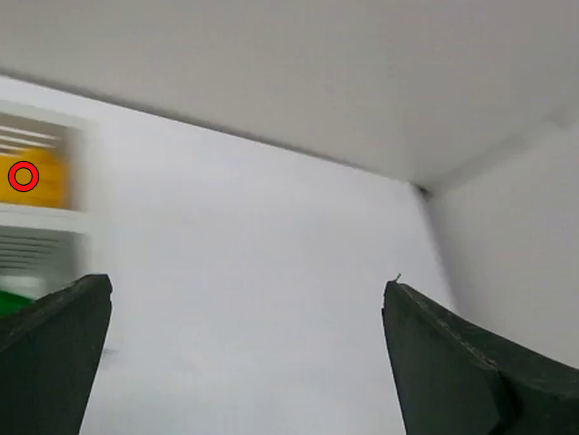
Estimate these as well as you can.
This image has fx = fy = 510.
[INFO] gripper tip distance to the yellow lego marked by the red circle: 31 cm.
